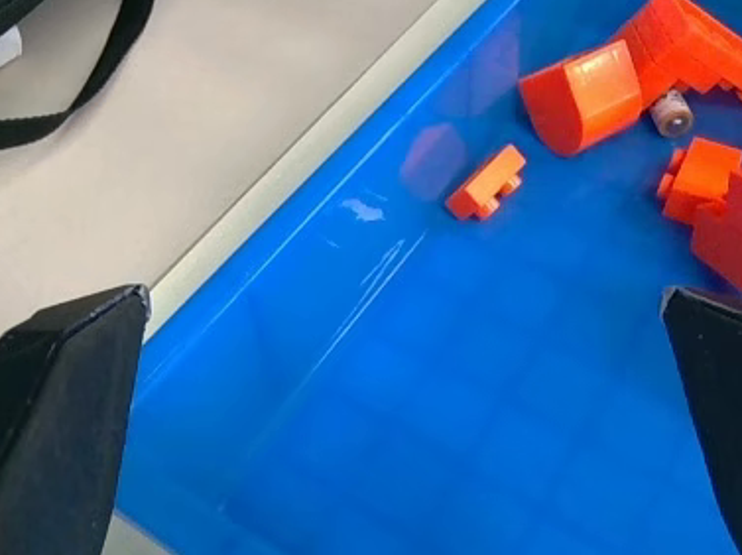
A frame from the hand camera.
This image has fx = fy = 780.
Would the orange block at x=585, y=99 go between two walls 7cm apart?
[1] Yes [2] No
[1]

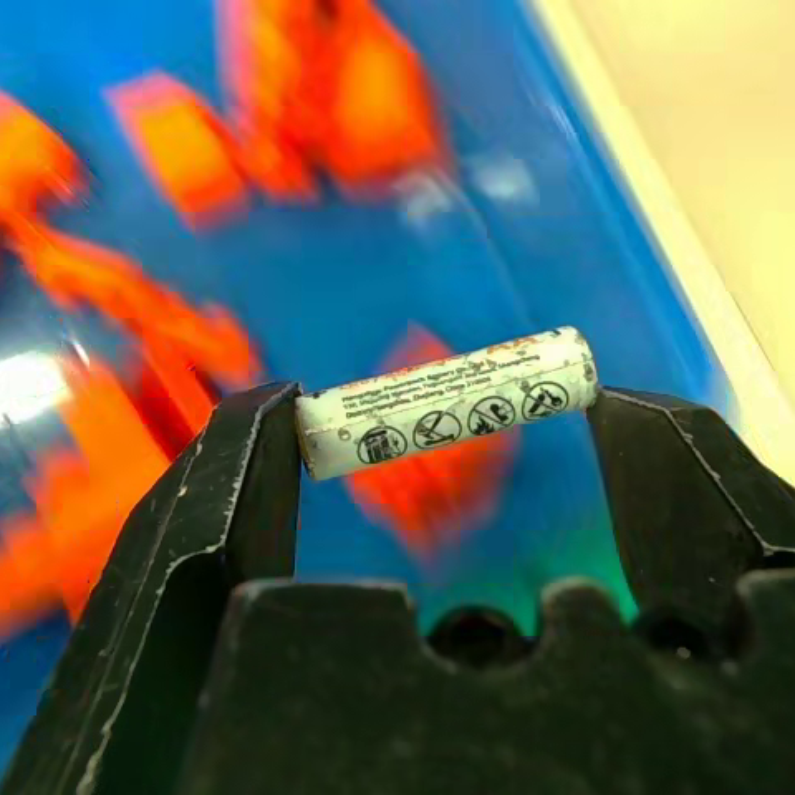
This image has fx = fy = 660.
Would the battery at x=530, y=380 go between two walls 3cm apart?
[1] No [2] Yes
[2]

